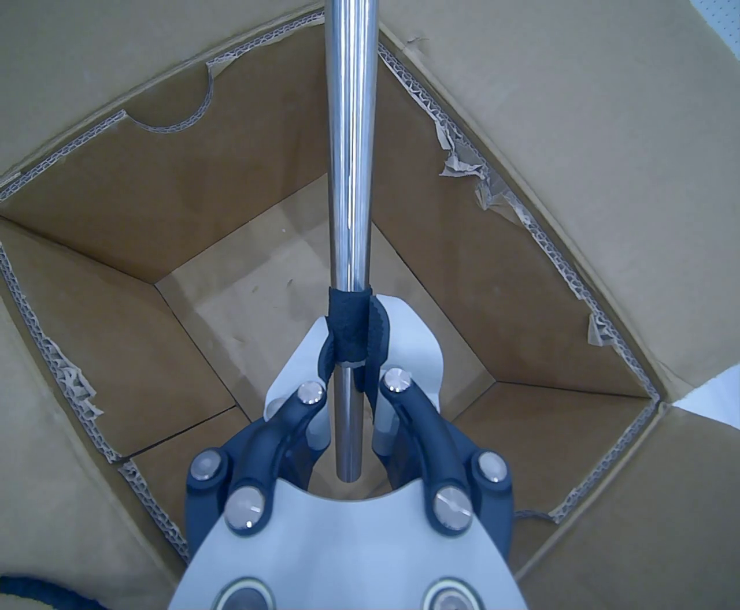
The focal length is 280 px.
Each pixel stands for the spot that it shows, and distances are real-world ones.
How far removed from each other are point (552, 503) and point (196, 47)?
29.6 cm

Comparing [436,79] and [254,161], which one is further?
[254,161]

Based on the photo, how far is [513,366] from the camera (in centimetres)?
23.7

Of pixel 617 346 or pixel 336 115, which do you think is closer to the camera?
pixel 336 115

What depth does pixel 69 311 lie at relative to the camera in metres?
0.144

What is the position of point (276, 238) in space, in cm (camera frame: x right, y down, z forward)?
(-8.2, -7.0, 28.1)

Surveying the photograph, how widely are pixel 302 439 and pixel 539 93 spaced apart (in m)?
0.188

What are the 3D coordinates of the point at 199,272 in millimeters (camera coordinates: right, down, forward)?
(-153, -34, 269)

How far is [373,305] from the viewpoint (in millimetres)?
110

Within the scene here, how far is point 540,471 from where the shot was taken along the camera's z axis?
0.524 ft

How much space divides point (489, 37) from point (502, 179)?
0.076m

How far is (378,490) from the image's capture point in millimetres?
257

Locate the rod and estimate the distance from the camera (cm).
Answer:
(350, 144), 8.6 cm

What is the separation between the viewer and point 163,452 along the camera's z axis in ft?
0.477

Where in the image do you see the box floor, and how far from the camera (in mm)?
[261, 287], 272 mm

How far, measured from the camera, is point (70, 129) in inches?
4.73

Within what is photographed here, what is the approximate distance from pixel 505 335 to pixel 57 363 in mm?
270

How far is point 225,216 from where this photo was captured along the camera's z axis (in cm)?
25.3

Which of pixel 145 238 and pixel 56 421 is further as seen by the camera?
pixel 145 238
